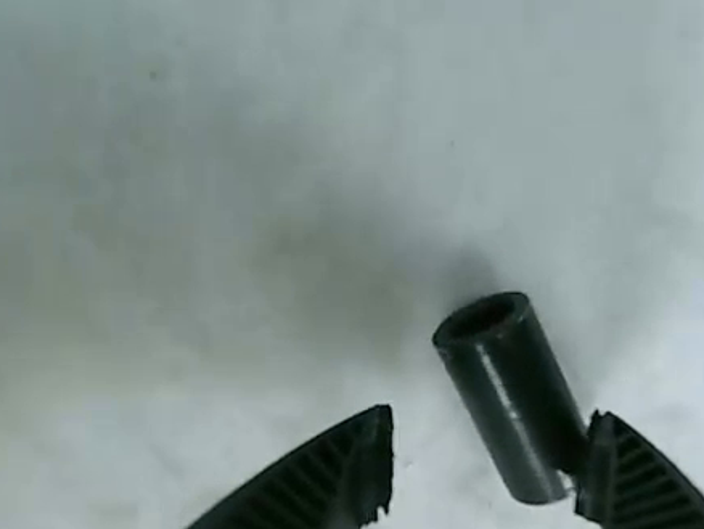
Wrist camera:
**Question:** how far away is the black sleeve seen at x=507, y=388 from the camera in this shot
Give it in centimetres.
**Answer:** 11.3 centimetres

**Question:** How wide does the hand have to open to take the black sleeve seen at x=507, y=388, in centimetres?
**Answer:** 1.6 centimetres

